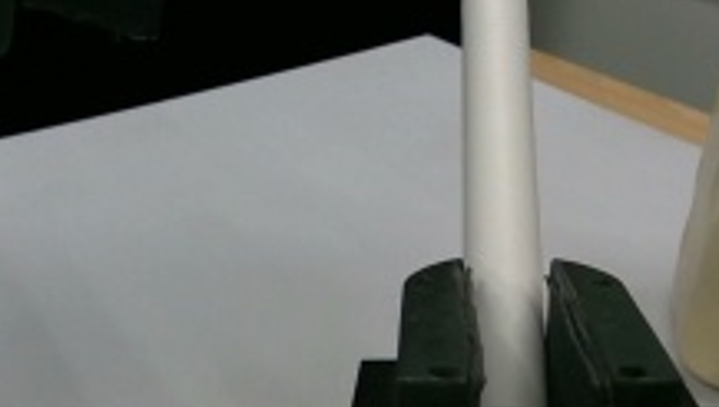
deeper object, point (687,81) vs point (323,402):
point (687,81)
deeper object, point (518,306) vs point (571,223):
point (571,223)
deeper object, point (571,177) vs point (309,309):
point (571,177)
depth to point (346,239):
0.378m
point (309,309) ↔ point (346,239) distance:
0.060m
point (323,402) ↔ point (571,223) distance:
0.178m
